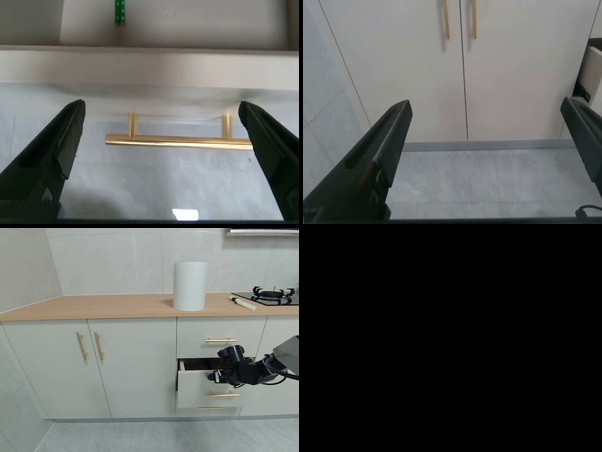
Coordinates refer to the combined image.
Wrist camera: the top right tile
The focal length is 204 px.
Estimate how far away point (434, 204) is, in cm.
81.5
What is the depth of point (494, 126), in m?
0.870
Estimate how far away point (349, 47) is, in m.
0.659
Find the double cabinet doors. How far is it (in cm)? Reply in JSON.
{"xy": [460, 68], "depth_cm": 70.8}
